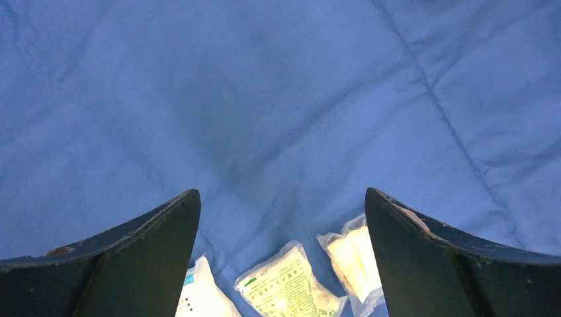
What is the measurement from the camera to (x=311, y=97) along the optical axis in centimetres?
30.9

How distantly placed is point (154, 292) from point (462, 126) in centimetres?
35.5

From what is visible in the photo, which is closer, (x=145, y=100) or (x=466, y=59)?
(x=145, y=100)

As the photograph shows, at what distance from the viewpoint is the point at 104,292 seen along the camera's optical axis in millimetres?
70

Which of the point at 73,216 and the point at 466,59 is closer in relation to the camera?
the point at 73,216

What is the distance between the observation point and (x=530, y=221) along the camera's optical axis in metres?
0.355

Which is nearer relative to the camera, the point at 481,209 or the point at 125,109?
the point at 125,109

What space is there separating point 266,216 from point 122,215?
6.01 inches

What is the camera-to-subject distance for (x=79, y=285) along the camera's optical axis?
61mm

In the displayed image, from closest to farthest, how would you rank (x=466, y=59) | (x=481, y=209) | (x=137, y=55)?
(x=137, y=55)
(x=466, y=59)
(x=481, y=209)

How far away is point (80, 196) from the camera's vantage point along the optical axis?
0.964 ft

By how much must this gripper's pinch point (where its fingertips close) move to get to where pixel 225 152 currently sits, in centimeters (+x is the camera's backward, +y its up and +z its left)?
(-15.7, 2.5, 6.1)

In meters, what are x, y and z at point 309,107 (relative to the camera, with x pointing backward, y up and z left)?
(-0.310, 0.056, -0.026)

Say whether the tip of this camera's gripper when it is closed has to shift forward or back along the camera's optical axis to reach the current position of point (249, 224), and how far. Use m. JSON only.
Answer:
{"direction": "forward", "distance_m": 0.167}

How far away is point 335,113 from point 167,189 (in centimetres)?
19.8

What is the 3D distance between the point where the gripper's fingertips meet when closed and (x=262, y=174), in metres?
0.165

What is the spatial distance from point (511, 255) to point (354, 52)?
281 millimetres

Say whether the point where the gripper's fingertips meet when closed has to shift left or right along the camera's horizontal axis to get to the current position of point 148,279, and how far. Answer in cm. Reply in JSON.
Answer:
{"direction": "left", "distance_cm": 4.2}

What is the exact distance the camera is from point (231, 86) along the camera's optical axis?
0.299 metres

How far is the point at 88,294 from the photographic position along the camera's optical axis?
6.4 cm

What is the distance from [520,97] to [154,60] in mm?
417

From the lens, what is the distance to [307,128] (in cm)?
31.2

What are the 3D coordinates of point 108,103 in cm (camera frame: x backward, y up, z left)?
(-28.7, 5.7, 17.8)

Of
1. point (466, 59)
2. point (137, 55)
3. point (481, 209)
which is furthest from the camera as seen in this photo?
point (481, 209)

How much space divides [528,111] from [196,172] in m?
0.394

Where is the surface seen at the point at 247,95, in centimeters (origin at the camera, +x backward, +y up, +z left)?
(-30.2, 6.8, 3.9)

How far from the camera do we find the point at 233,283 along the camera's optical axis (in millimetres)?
322
